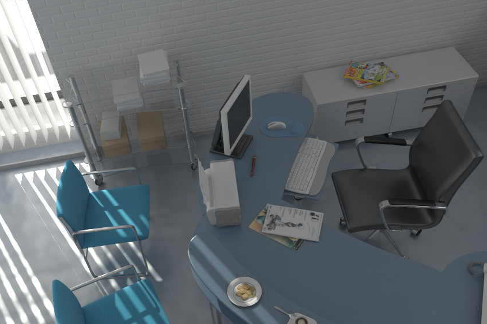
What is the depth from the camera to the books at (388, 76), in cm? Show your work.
Edge pixels: (358, 84), (395, 71)
Actual size across the view ≈ 30.3 cm
Apparent size = √((395 - 358)² + (84 - 71)²) = 39 px
Focal length ≈ 510 px
Depth = focal length × actual size / apparent size = 510 × 30.3 / 39 = 396.2 cm
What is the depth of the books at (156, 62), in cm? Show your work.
Edge pixels: (139, 65), (167, 60)
Actual size across the view ≈ 20.5 cm
Apparent size = √((167 - 139)² + (65 - 60)²) = 28 px
Depth = focal length × actual size / apparent size = 510 × 20.5 / 28 = 373.4 cm
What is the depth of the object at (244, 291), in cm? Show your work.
Edge pixels: (227, 292), (261, 292)
Actual size across the view ≈ 16.1 cm
Apparent size = 261 - 227 = 34 px
Depth = focal length × actual size / apparent size = 510 × 16.1 / 34 = 241.5 cm
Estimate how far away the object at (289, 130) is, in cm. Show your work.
Edge pixels: (259, 126), (303, 126)
Actual size across the view ≈ 28.4 cm
Apparent size = 303 - 259 = 44 px
Depth = focal length × actual size / apparent size = 510 × 28.4 / 44 = 329.2 cm
